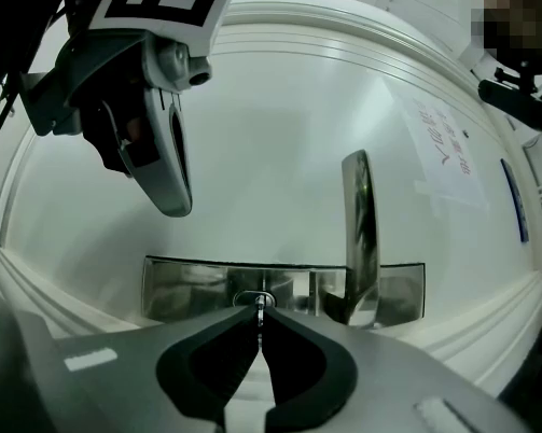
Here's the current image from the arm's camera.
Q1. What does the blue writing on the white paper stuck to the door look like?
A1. The writing on the paper is red, not blue.

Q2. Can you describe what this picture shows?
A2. A wide-angle view shows a gripper with dark fingertips at the lock of a white door, which has a shiny metal plate, a lever handle and a sheet of paper on it, with part of another robot gripper at the upper left.

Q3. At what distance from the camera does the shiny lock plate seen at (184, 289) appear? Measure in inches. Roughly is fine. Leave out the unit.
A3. 6

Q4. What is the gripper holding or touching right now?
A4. The gripper's dark fingertips appear to be holding a key at the lock in the metal plate.

